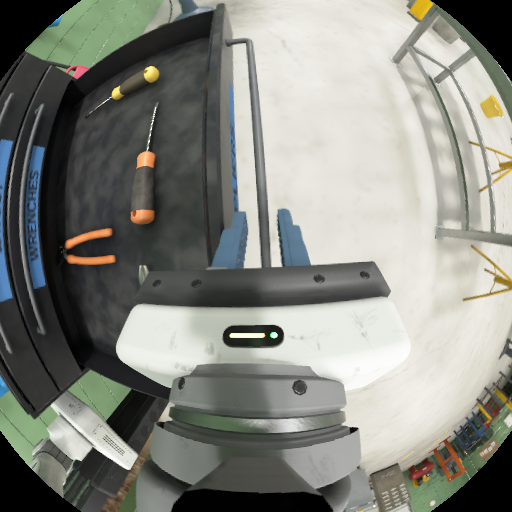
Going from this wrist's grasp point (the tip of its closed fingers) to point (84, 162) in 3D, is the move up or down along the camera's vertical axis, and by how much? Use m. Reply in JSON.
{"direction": "up", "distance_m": 0.155}

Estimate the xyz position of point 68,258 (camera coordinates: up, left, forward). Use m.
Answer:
(-0.005, 0.383, 0.243)

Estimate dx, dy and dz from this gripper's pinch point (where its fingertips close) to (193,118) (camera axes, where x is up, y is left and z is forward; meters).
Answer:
(0.163, 0.094, 0.043)

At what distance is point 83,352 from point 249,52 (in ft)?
2.143

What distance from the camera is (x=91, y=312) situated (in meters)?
0.276

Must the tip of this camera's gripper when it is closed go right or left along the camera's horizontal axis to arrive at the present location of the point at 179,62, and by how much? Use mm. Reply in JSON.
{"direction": "left", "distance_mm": 142}

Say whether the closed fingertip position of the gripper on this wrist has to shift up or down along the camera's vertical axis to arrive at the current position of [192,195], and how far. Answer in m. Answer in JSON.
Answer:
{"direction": "up", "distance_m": 0.046}

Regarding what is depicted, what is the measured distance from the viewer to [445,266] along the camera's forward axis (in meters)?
0.808

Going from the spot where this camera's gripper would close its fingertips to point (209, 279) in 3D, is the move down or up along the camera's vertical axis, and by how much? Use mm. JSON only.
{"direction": "down", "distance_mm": 41}

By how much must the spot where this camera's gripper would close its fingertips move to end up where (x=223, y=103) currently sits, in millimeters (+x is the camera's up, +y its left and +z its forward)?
(125, 39, -16)

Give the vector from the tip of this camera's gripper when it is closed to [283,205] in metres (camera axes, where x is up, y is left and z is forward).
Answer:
(0.207, -0.124, 0.691)

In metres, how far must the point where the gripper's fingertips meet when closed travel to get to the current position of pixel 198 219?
0.104

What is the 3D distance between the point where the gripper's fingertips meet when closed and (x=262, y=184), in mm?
34

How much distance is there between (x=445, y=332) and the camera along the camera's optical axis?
0.878m

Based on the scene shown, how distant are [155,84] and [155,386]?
527mm

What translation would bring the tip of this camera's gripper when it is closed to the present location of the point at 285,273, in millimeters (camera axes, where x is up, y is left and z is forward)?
(-39, -7, -86)

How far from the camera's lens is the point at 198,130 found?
20.7 centimetres

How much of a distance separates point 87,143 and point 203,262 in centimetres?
36.5

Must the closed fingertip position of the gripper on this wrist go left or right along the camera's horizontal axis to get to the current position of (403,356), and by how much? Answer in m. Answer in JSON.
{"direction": "right", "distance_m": 0.043}

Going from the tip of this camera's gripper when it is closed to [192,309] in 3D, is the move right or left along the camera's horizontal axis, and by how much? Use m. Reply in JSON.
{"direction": "left", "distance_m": 0.029}
